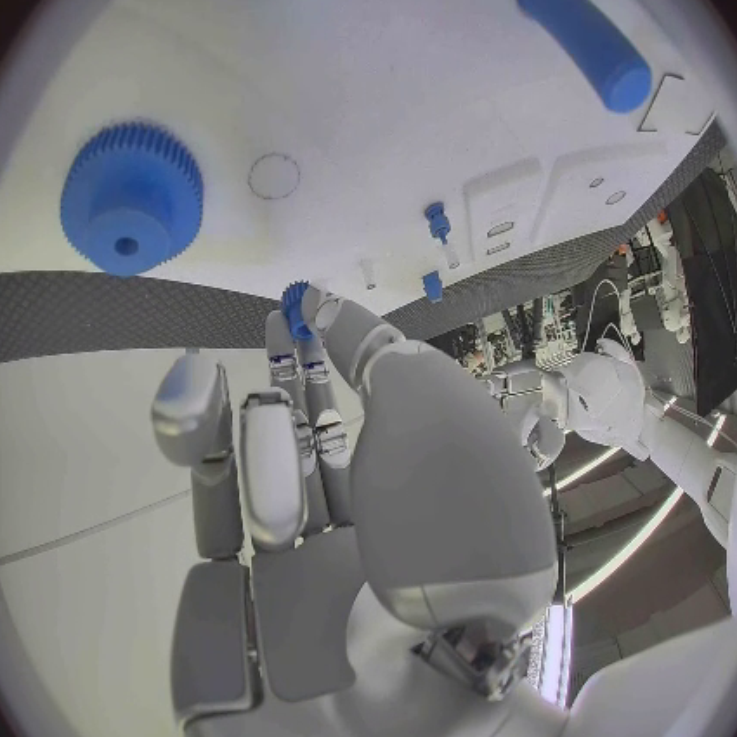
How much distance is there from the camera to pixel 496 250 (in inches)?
8.30

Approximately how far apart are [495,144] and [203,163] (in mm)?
143

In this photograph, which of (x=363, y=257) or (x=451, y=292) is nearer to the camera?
(x=363, y=257)

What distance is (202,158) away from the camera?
0.221 feet

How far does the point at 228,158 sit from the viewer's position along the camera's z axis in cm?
7.4

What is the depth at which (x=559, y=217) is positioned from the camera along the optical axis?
16.6 cm

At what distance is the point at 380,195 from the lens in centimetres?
12.6

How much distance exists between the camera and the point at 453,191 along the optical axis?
134 millimetres

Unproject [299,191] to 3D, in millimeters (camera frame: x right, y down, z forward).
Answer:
(-36, -73, 106)

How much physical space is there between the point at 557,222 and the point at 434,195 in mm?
157

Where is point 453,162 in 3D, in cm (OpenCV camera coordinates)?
(4.7, -9.3, 10.9)

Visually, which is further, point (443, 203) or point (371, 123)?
point (443, 203)

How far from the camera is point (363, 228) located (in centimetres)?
15.3

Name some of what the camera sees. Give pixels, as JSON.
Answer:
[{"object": "blue gear", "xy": [132, 198]}]

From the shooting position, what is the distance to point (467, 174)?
0.119 metres

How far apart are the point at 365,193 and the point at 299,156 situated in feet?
0.147

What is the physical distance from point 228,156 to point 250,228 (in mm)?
46

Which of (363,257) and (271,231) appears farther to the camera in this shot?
(363,257)
